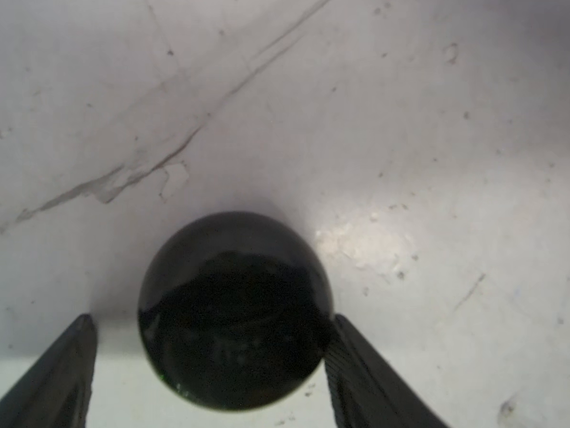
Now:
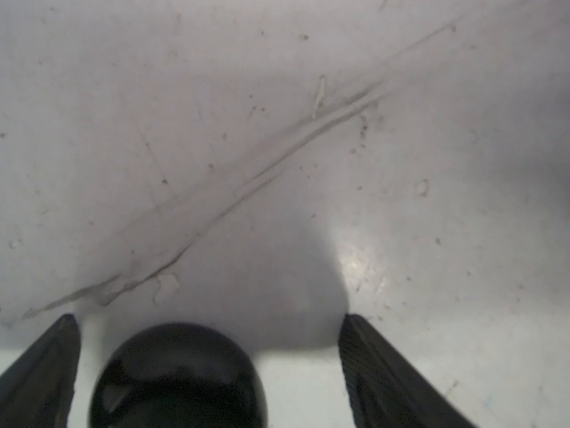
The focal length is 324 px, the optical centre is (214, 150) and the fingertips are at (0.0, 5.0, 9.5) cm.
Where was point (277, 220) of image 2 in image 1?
[294, 95]
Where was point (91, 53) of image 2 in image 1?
out of view
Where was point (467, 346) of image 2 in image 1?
[495, 234]
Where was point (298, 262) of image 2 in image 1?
[317, 145]
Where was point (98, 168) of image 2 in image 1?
[95, 38]
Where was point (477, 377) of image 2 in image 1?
[504, 269]
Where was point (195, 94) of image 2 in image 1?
out of view
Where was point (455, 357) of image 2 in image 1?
[482, 248]
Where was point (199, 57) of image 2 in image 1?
out of view
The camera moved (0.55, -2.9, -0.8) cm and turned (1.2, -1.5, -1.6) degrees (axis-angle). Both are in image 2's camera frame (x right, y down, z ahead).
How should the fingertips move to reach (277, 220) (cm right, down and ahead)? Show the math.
Match in image 1: (294, 95)
Lens distortion: small
Corrected for the turn = (294, 95) rotated by (-1.2, 1.5, 1.6) degrees = (304, 104)
Disparity in y = 104 - 220 = -116 px
Pixels from centre = 104 - 150 = -46 px
Depth = (focal length · move down - pixels from centre · move ahead) / disparity = (324 · (-2.9) - (-46) · (-0.8)) / (-116) = (-939.6 - 36.8) / (-116) = -976.4 / (-116) = 8.4 cm
Right of the camera = (x - centre x) · depth / focal length = (277 - 214) · 8.4 / 324 = 1.6 cm
Down from the camera = (y - centre y) · depth / focal length = (220 - 150) · 8.4 / 324 = 1.8 cm
Offset = (right, down, depth) - fingertips = (1.6, 1.8, 8.4) - (0.0, 5.0, 9.5) = (1.6, -3.2, -1.1) cm
Is that point where the fingertips would close? no
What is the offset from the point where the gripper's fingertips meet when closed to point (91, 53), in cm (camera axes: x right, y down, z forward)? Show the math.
Match in image 1: out of view, so can't triangulate
Depth ≈ 8.1 cm
Right of the camera = (x - centre x) · depth / focal length = (91 - 214) · 8.1 / 324 = -3.1 cm
Down from the camera = (y - centre y) · depth / focal length = (53 - 150) · 8.1 / 324 = -2.4 cm
Offset = (right, down, depth) - fingertips = (-3.1, -2.4, 8.1) - (0.0, 5.0, 9.5) = (-3.1, -7.4, -1.4) cm
Is that point where the fingertips would close? no
